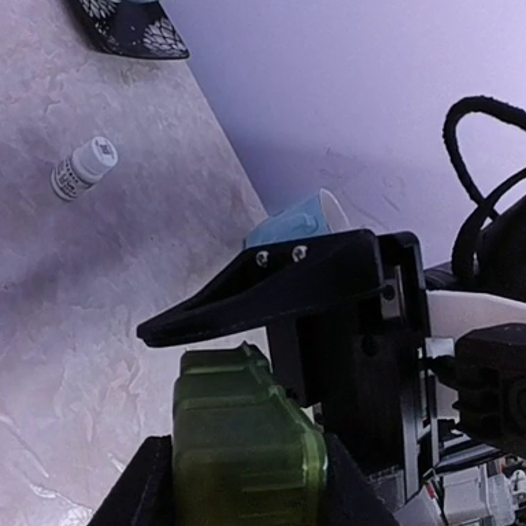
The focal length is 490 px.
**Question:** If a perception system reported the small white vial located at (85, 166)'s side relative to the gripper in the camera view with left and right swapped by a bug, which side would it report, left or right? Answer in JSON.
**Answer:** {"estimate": "right"}

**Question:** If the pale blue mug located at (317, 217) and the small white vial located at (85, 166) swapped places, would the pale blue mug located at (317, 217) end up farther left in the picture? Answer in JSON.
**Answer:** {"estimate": "yes"}

